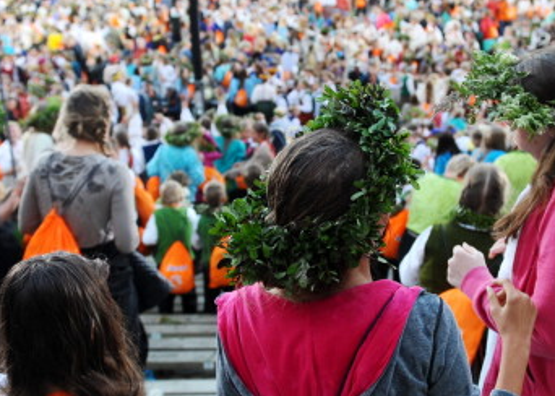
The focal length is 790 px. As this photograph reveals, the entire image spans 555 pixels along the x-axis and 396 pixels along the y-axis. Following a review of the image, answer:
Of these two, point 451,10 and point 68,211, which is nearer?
point 68,211

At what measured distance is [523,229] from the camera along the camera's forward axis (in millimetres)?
1726

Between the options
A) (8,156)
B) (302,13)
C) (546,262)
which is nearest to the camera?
(546,262)

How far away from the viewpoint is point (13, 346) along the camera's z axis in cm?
143

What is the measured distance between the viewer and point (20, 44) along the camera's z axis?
15.4 m

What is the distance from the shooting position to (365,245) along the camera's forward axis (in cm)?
122

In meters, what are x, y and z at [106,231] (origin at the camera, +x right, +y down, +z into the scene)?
(-0.61, 0.12, 2.87)

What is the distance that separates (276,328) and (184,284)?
10.8 ft

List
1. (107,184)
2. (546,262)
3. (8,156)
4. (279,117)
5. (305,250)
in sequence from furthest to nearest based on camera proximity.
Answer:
(279,117), (8,156), (107,184), (546,262), (305,250)

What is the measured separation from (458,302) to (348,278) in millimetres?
1426

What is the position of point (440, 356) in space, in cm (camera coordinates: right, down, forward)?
(25, 25, 122)

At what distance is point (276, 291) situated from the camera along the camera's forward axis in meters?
1.30

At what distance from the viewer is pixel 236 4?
18363 millimetres

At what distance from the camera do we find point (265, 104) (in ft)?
37.7

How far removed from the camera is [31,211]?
2.85 m

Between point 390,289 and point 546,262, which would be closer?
point 390,289

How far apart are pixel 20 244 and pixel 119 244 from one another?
0.71m

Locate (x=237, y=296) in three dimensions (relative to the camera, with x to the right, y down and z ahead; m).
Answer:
(-0.07, 0.17, 1.35)

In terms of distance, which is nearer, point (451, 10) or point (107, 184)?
point (107, 184)

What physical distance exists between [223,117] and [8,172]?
1.93 m

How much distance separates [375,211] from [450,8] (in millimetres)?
18046

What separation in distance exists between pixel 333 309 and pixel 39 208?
1.85 m

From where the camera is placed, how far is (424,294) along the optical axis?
4.14 feet
